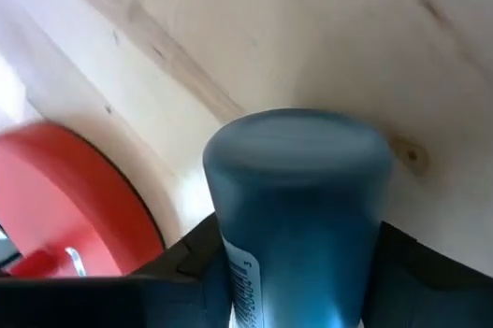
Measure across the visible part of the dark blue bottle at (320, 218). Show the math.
Real size ≈ 3.8 cm
Edge pixels: (218, 218), (378, 218)
Size in pixels = 378 − 218 = 160 px
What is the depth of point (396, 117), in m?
0.088
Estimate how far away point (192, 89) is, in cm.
11.7
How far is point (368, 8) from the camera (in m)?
0.079
